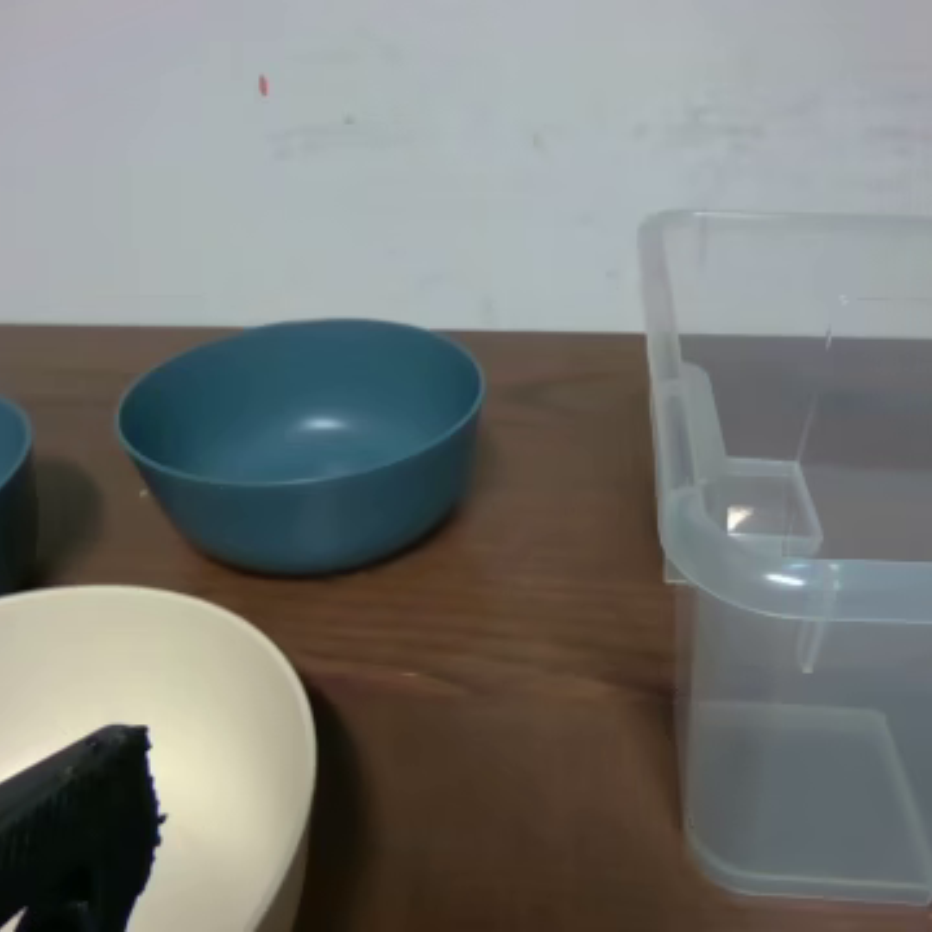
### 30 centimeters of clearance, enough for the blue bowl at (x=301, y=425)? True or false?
true

